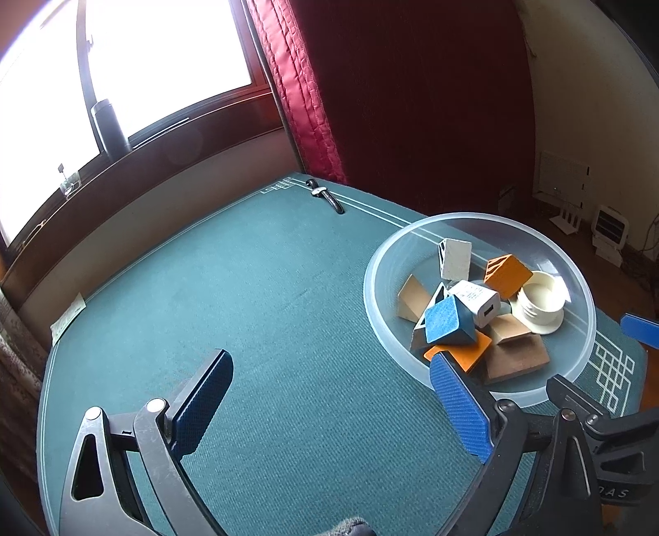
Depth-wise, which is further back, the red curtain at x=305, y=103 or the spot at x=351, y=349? the red curtain at x=305, y=103
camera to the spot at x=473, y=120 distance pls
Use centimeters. 59.5 cm
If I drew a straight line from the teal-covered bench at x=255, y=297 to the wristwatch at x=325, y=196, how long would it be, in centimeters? 22.2 cm
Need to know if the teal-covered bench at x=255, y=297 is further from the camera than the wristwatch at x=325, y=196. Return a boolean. false
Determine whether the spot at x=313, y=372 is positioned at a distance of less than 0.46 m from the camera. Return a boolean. true
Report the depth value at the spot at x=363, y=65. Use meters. 0.358 m
